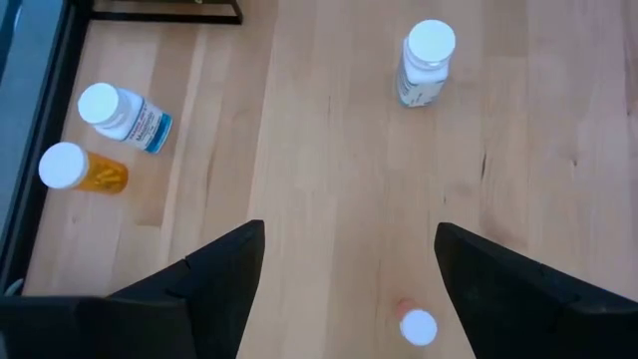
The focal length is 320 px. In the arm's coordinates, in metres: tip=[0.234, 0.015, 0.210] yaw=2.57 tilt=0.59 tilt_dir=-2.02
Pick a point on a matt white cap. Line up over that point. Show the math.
Matt white cap: at (63, 169)
Going straight down, the gripper lands at: (352, 253)
Gap right in the picture ~ -0.267 m
Gap up in the picture ~ 0.077 m
Picture right, in the arm's axes = (cos(yaw), sin(yaw)) = (cos(2.57), sin(2.57)) = (-0.841, 0.541)
Picture up, in the arm's axes = (-sin(yaw), cos(yaw)) = (-0.541, -0.841)
Move = gap right * picture right + gap up * picture up = -0.267 * (-0.841, 0.541) + 0.077 * (-0.541, -0.841) = (0.183, -0.209) m
Goal = tip + move = (0.234, 0.015) + (0.183, -0.209) = (0.417, -0.194) m
Length of the move = sqrt(0.183**2 + (-0.209)**2) = 0.278 m
Lined up to begin with (within 0.02 m)? 0.278 >= 0.02, so no
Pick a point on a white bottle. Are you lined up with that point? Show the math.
White bottle: at (431, 40)
Going straight down, the gripper lands at: (352, 253)
Gap right in the picture ~ 0.070 m
Gap up in the picture ~ 0.171 m
Picture right, in the arm's axes = (cos(yaw), sin(yaw)) = (cos(2.57), sin(2.57)) = (-0.841, 0.541)
Picture up, in the arm's axes = (-sin(yaw), cos(yaw)) = (-0.541, -0.841)
Move = gap right * picture right + gap up * picture up = 0.070 * (-0.841, 0.541) + 0.171 * (-0.541, -0.841) = (-0.151, -0.106) m
Goal = tip + move = (0.234, 0.015) + (-0.151, -0.106) = (0.083, -0.091) m
Length of the move = sqrt((-0.151)**2 + (-0.106)**2) = 0.184 m
Lined up (within 0.02 m)? 0.184 >= 0.02, so no
